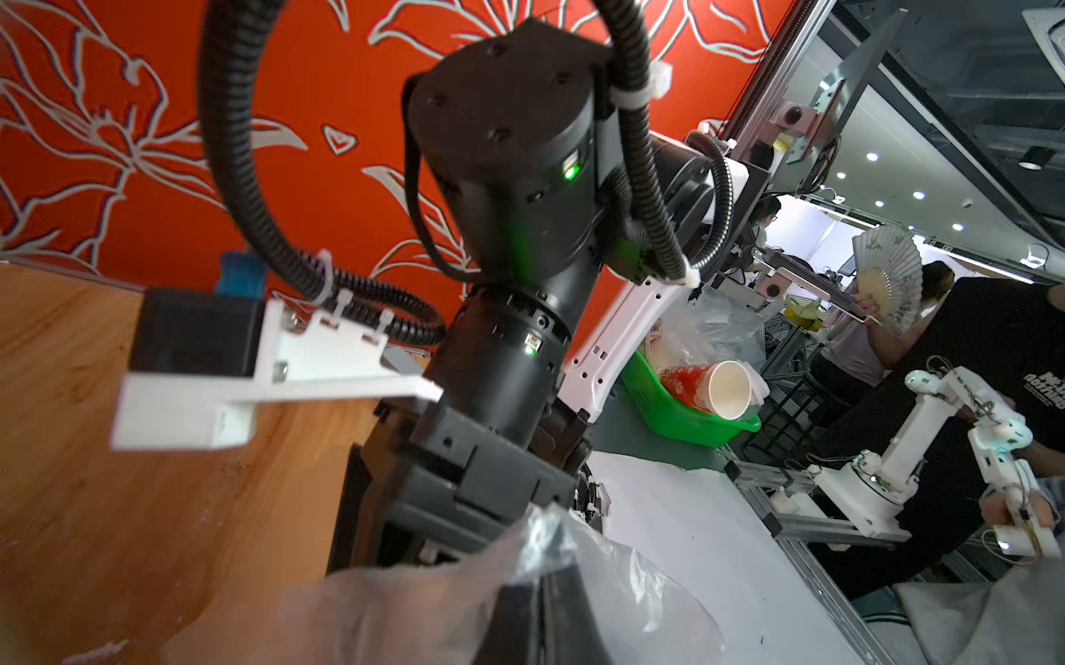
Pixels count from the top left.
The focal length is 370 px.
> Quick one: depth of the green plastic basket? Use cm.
72.6
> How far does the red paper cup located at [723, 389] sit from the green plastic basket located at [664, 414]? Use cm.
14.0
